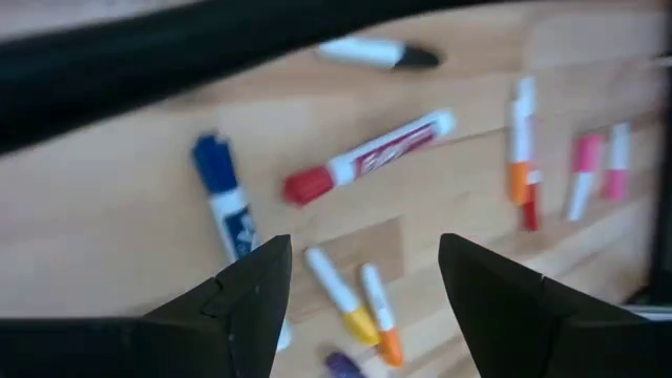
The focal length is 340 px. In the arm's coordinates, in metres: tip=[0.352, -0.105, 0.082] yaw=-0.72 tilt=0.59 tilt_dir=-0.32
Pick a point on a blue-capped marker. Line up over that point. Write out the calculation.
Blue-capped marker: at (211, 152)
Going straight down, the gripper lands at: (269, 208)
Error right in the image ≈ -0.032 m
Error up in the image ≈ 0.030 m
Image right, in the arm's axes = (cos(yaw), sin(yaw)) = (cos(-0.72), sin(-0.72)) = (0.752, -0.659)
Image up, in the arm's axes = (-sin(yaw), cos(yaw)) = (0.659, 0.752)
Move = error right * image right + error up * image up = -0.032 * (0.752, -0.659) + 0.030 * (0.659, 0.752) = (-0.004, 0.044) m
Target = tip + move = (0.352, -0.105) + (-0.004, 0.044) = (0.348, -0.061) m
Length of the move = sqrt((-0.004)^2 + 0.044^2) = 0.044 m
Lined up before moving (within 0.02 m)? 0.044 >= 0.02, so no
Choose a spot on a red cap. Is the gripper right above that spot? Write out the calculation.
Red cap: at (309, 183)
Going straight down, the gripper lands at: (269, 208)
Error right in the image ≈ 0.017 m
Error up in the image ≈ 0.014 m
Image right, in the arm's axes = (cos(yaw), sin(yaw)) = (cos(-0.72), sin(-0.72)) = (0.752, -0.659)
Image up, in the arm's axes = (-sin(yaw), cos(yaw)) = (0.659, 0.752)
Move = error right * image right + error up * image up = 0.017 * (0.752, -0.659) + 0.014 * (0.659, 0.752) = (0.022, -0.001) m
Target = tip + move = (0.352, -0.105) + (0.022, -0.001) = (0.374, -0.106) m
Length of the move = sqrt(0.022^2 + (-0.001)^2) = 0.022 m
Lined up (within 0.02 m)? 0.022 >= 0.02, so no
